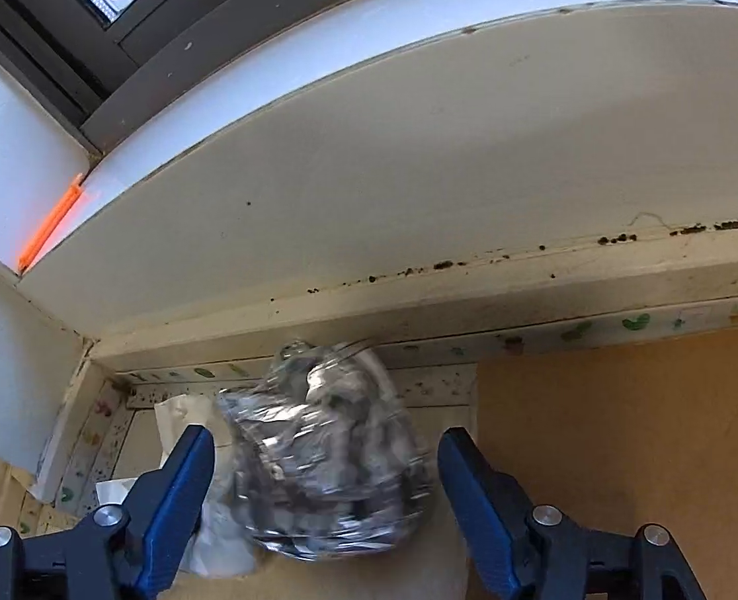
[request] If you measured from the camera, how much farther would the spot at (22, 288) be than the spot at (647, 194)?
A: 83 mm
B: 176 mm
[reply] A: 83 mm
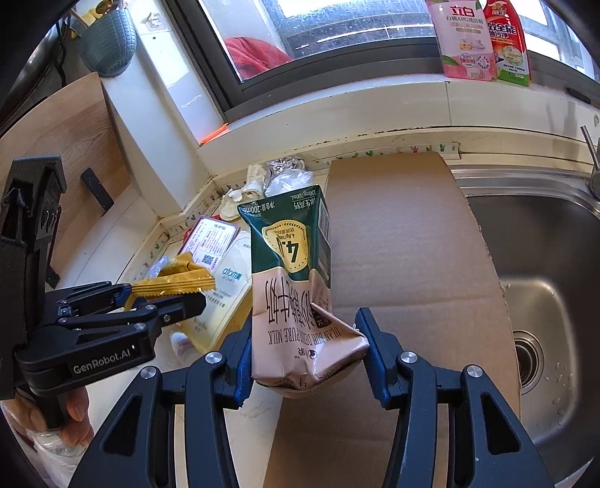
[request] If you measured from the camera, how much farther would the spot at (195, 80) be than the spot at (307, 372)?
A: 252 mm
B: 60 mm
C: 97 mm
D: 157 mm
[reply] A: 252 mm
